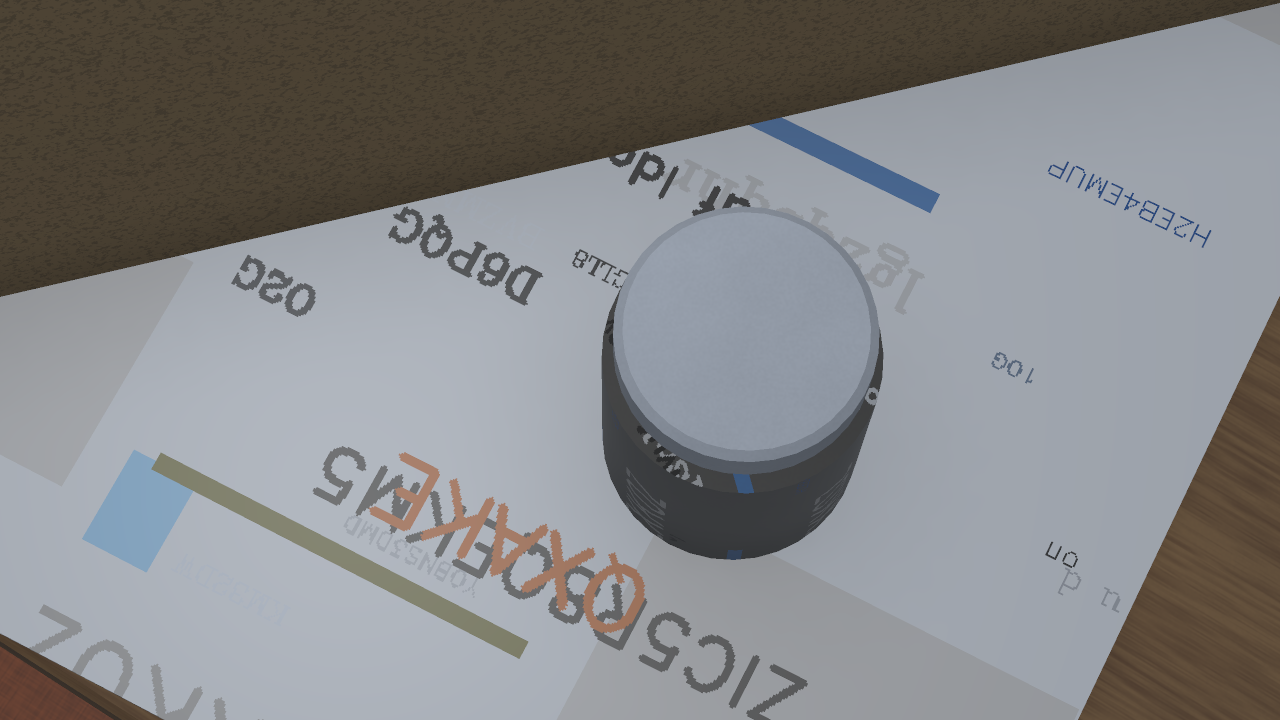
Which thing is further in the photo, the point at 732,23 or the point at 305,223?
the point at 305,223

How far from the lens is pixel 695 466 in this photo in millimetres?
626

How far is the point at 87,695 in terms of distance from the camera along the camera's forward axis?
2.270 ft

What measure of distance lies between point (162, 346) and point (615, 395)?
139mm

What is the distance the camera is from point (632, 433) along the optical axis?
63.0 centimetres

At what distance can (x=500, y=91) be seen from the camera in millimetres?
667

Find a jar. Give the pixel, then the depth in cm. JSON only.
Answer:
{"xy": [738, 381], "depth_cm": 61.4}

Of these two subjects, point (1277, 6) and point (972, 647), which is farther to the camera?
point (1277, 6)

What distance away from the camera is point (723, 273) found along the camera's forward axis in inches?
24.42

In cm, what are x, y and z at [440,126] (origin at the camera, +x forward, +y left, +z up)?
(67.9, 4.7, 5.5)

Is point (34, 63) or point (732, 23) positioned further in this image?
point (732, 23)

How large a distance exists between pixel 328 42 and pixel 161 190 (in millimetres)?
79

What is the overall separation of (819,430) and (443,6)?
120 millimetres

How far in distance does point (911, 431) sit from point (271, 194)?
0.166 m

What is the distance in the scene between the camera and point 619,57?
0.665 metres

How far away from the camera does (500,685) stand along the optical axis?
2.265 feet

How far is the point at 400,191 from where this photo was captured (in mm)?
714

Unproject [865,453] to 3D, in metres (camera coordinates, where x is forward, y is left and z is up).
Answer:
(0.707, -0.055, -0.023)
